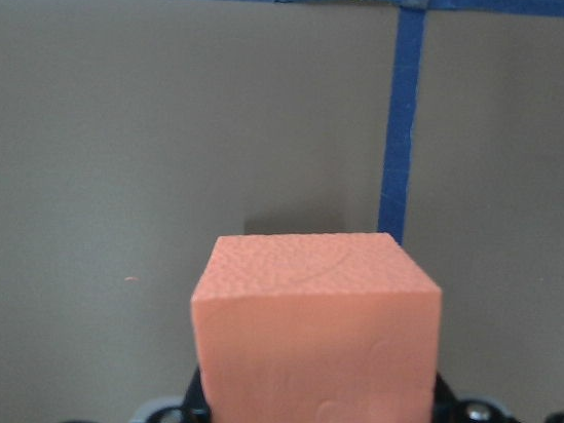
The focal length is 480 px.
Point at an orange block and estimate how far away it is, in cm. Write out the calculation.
Position in the image: (316, 327)
Edges: (195, 337), (437, 337)
Size in pixels = 437 − 195 = 242 px
Physical size ≈ 6.1 cm
Depth = focal length × physical size ÷ size in pixels = 480 × 6.1 ÷ 242 = 12.1 cm
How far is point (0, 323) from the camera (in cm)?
19.5
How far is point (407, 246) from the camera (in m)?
0.18
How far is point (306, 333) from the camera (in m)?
0.12
